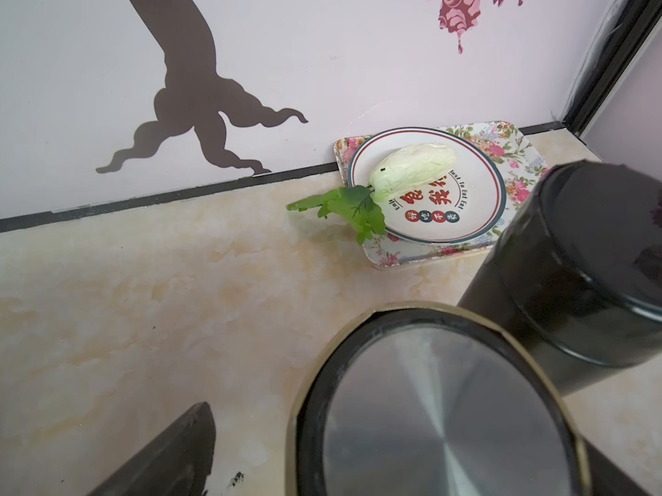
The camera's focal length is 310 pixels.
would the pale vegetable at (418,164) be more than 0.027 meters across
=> Yep
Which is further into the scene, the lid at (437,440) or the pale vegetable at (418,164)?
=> The pale vegetable lies farther out.
